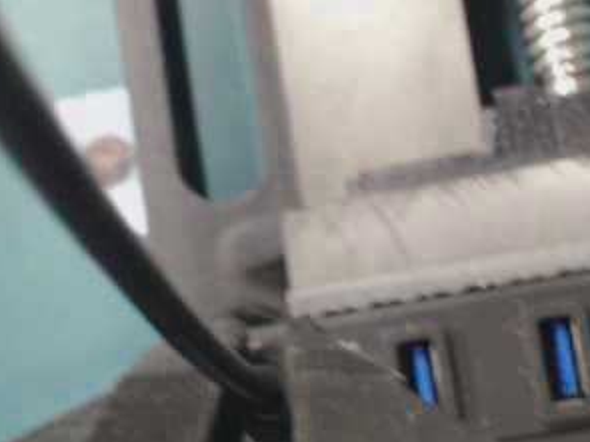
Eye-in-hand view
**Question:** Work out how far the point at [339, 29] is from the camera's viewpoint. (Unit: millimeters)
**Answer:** Roughly 230 mm from the viewpoint.

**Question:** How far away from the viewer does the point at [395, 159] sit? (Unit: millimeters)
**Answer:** I'd estimate 225 mm.

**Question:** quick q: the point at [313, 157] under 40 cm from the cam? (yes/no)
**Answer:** Yes.

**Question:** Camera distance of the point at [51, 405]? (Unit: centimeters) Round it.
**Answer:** I'd estimate 26 cm.

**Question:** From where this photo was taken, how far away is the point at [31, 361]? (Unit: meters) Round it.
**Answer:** The point at [31, 361] sits about 0.26 m away.

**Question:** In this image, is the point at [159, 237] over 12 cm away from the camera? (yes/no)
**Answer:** Yes.

